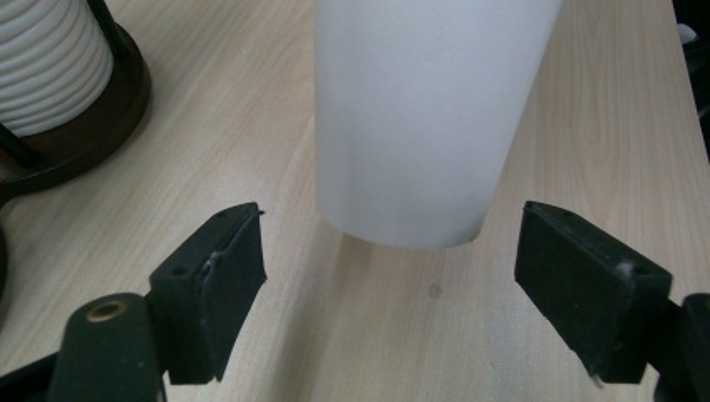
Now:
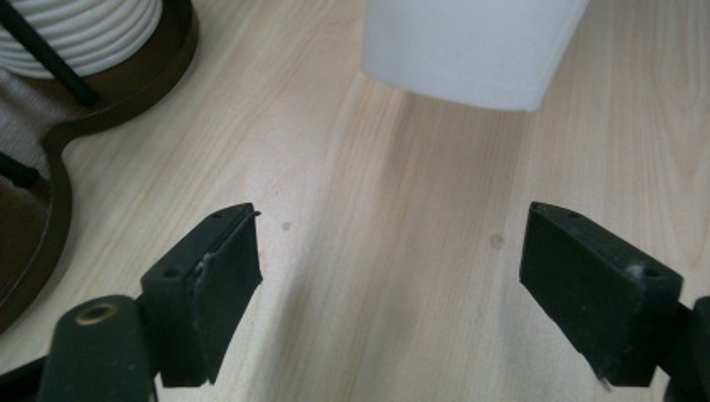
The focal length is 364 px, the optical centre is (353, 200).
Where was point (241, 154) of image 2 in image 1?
[190, 212]
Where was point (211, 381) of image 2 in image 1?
on the gripper
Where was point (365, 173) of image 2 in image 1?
[311, 228]
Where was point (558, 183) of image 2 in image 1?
[490, 233]
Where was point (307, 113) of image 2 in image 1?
[256, 169]
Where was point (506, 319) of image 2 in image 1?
[443, 367]
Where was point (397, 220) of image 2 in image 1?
[341, 274]
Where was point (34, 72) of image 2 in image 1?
out of view
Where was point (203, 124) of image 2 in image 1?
[151, 182]
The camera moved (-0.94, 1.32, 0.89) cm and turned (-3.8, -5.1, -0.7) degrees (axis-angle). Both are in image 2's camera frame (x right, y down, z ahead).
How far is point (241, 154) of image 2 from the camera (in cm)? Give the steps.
Match in image 1: (190, 212)
Lens distortion: small
With the camera's turn undone = (190, 212) rotated by (3.8, 5.1, 0.7) degrees = (227, 186)
Shift in y = 186 − 154 = 32 px
Pixels from centre = 186 − 200 = -14 px
Depth = (focal length × move down − pixels from centre × move ahead) ÷ shift = (364 × 1.32 − (-14) × 0.89) ÷ 32 = (480.48 − (-12.46)) ÷ 32 = 492.94 ÷ 32 = 15.4 cm
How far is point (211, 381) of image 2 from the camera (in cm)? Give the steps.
Match in image 1: it moves with the camera, so can't triangulate
Estimated depth ≈ 7.0 cm
